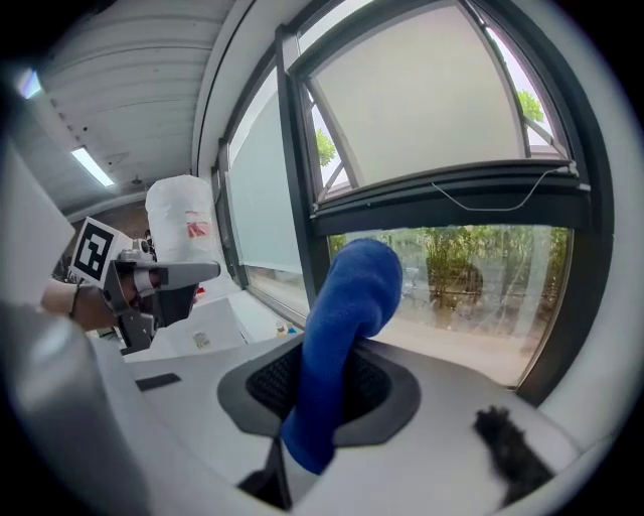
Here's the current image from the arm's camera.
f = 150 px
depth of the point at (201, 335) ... 44.7 cm
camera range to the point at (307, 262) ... 65.6 cm
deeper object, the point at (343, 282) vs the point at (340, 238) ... the point at (340, 238)
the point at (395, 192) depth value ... 35.5 cm
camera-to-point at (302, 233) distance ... 63.1 cm
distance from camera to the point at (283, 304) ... 130.8 cm
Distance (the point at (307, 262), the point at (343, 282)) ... 57.0 cm
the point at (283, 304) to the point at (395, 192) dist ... 125.1 cm
